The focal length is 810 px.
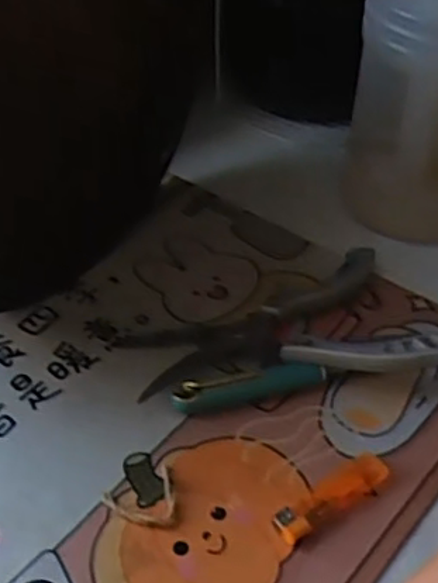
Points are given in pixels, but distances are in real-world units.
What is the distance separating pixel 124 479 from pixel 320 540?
132 millimetres

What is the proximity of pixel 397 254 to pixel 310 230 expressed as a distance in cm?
7.7

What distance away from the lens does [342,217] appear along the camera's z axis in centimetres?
72.2

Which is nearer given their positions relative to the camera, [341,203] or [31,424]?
[31,424]

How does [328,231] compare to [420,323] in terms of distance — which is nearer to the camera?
[420,323]

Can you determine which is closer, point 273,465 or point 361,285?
point 273,465

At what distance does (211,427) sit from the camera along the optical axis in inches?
22.43

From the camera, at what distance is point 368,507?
1.720ft

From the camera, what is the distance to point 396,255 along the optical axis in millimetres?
704

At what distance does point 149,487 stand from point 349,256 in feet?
0.91

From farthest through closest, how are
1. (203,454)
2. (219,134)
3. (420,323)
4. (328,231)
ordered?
(219,134) → (328,231) → (420,323) → (203,454)

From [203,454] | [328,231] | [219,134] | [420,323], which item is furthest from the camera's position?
[219,134]

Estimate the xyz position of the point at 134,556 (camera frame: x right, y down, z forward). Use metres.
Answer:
(-0.052, 0.165, 0.495)

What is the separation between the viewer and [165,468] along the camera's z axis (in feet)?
1.76

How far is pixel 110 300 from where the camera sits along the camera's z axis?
0.66m

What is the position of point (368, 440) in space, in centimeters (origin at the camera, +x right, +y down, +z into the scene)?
(10.3, 10.3, 56.6)

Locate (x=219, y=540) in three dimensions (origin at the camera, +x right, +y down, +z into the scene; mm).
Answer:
(0, 156, 505)

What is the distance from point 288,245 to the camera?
720 mm

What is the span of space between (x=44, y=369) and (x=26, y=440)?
2.54 inches

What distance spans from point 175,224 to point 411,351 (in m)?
0.26

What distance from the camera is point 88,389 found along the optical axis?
591 millimetres

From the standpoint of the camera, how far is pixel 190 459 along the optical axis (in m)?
0.55

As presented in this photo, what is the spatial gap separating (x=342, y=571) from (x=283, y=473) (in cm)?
7.6
